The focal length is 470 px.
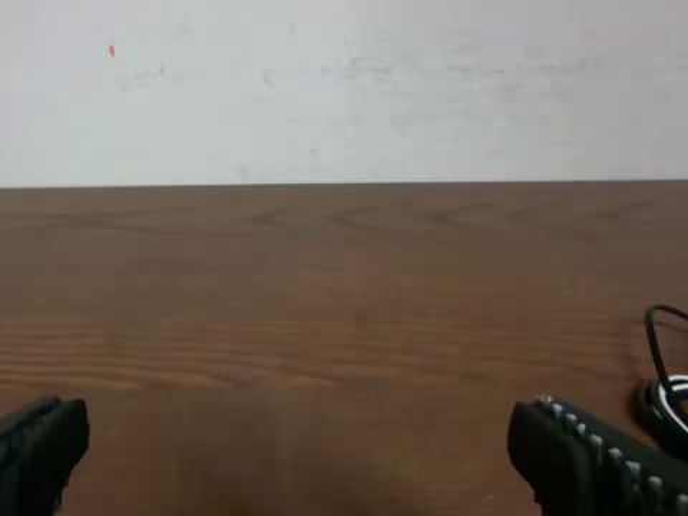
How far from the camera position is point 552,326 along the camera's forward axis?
15.17 inches

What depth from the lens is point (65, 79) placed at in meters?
0.507

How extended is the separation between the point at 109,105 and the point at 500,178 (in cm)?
49.8

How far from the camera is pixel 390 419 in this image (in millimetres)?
298

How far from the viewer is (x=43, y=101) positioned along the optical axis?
0.516 meters

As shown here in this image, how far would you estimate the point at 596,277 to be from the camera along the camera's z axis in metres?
0.450

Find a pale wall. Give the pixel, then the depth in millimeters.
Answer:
(298,86), 541 millimeters

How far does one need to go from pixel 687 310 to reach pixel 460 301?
0.187m

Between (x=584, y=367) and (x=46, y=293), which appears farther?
(x=46, y=293)

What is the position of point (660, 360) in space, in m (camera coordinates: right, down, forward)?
(0.213, 0.070, 0.333)

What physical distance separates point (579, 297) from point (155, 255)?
392 millimetres

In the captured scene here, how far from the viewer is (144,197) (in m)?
0.559

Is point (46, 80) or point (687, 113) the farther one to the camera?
point (687, 113)

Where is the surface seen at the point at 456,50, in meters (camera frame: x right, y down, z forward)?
(0.126, -0.235, 0.540)

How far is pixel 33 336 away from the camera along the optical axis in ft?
1.119

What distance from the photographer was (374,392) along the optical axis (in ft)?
1.039

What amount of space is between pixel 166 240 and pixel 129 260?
0.156 feet

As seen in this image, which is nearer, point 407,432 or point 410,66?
point 407,432
